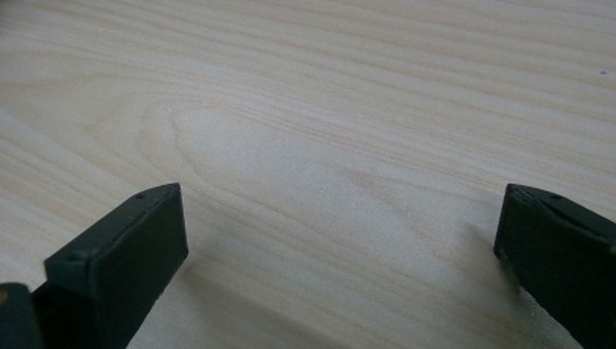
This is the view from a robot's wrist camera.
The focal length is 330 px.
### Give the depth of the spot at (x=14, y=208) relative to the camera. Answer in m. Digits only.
0.111

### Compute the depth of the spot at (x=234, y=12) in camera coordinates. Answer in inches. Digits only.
6.0

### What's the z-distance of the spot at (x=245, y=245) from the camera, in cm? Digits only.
10.2

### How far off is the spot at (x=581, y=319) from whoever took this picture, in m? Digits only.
0.062

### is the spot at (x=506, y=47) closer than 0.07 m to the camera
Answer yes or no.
no

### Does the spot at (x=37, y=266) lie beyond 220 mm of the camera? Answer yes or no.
no

